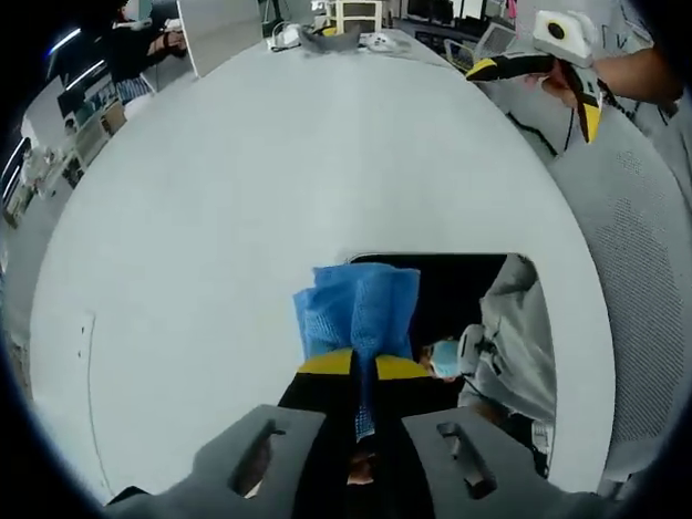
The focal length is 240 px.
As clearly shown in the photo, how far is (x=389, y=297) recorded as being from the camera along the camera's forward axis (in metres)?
0.124

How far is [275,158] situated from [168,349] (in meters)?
0.216

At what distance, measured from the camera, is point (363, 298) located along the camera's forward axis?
4.76 inches

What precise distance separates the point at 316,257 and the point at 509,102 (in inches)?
100.79

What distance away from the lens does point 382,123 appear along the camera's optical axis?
256 mm

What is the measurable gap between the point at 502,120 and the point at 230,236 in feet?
1.407

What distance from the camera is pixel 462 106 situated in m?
0.290

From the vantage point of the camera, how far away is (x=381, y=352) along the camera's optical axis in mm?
112

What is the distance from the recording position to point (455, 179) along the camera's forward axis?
204 millimetres

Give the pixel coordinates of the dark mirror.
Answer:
(470, 294)

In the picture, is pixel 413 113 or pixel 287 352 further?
pixel 413 113

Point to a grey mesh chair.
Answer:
(641, 249)

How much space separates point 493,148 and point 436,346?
0.844 ft

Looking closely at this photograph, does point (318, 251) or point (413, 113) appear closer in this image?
point (318, 251)

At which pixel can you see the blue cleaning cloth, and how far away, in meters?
[357,309], 0.120 meters

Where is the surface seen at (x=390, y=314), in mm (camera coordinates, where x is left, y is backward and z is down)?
(-23, -121, 30)

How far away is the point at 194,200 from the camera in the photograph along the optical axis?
0.214m

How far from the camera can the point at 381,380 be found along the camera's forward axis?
3.38 inches

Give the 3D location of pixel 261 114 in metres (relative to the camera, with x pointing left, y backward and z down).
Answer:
(0.131, -0.292, -0.220)

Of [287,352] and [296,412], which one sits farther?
[287,352]
